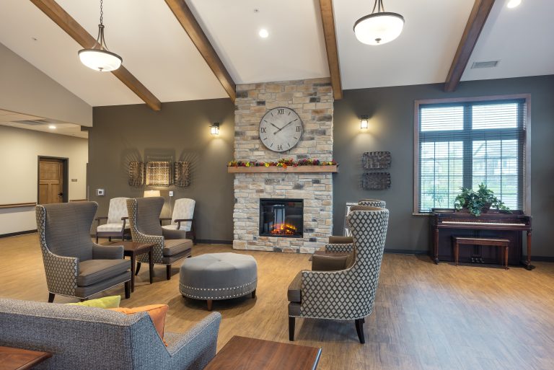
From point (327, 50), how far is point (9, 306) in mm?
4800

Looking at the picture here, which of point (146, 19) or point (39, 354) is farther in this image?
point (146, 19)

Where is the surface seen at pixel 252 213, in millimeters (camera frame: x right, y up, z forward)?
(-454, -528, 6168)

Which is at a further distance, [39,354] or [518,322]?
[518,322]

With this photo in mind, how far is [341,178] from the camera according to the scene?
19.8ft

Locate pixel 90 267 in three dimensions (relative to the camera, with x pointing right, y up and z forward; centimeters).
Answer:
(-184, -82, 325)

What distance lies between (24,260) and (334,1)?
20.1 feet

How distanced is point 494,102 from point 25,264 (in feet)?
26.1

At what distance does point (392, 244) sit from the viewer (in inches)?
230

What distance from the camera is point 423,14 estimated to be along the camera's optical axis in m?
4.43

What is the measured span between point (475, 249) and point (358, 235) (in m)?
3.74

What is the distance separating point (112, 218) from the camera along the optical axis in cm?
680

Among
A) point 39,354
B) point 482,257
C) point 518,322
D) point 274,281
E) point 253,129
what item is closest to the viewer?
point 39,354

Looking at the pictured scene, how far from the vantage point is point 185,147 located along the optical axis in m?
6.84

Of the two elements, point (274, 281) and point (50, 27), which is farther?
point (50, 27)

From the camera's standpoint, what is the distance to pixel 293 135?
5969mm

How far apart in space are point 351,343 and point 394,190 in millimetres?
3710

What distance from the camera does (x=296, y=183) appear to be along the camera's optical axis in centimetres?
596

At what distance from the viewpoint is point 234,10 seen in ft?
15.1

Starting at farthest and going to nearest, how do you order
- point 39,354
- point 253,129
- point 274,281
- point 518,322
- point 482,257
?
point 253,129 → point 482,257 → point 274,281 → point 518,322 → point 39,354

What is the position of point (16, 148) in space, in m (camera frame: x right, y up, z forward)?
(-6.07, 0.84, 7.67)

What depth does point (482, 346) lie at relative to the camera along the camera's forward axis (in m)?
2.59

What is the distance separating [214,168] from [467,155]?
15.2ft
